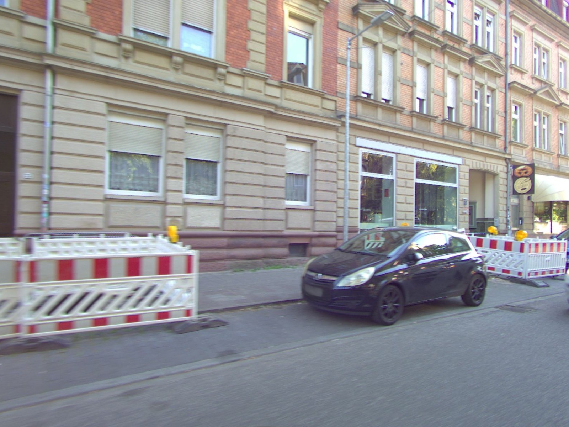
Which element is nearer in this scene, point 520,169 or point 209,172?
point 209,172

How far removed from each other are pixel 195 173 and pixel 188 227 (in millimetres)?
1447

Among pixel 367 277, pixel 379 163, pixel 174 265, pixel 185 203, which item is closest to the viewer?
pixel 174 265

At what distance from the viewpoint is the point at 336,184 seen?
1192 centimetres

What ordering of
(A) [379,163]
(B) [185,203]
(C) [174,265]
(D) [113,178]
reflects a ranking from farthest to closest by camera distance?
(A) [379,163], (B) [185,203], (D) [113,178], (C) [174,265]

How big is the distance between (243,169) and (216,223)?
1.68 meters

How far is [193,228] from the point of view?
9014 mm

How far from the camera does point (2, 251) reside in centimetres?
548

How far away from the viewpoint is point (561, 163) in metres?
21.7

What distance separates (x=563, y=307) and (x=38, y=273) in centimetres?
860

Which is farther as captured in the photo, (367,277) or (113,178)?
(113,178)

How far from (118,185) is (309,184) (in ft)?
18.9

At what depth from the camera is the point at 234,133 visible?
980cm

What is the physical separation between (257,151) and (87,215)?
476 centimetres

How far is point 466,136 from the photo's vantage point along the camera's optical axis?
16320 millimetres

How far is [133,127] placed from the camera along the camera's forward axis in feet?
27.9

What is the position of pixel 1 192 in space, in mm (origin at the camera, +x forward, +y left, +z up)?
(7045, 5932, 420)

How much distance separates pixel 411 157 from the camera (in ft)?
46.4

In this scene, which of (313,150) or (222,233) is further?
(313,150)

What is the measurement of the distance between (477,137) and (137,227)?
15.6 metres

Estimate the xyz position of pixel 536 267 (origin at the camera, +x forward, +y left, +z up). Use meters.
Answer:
(10.09, -6.97, -1.44)

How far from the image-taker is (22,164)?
7.11 metres

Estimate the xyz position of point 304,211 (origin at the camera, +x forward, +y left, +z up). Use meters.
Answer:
(11.25, -0.62, 0.06)
